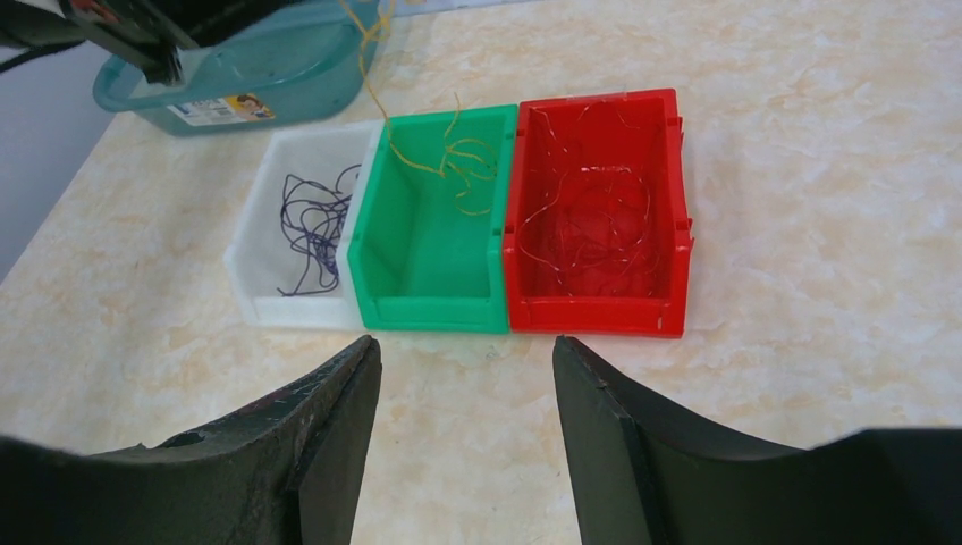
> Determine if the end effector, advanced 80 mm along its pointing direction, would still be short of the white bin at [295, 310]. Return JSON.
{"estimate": true}
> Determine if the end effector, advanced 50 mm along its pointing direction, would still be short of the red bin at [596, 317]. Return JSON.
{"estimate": true}
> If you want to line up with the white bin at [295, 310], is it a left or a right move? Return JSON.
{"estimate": "left"}
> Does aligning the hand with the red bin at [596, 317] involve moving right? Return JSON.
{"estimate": true}
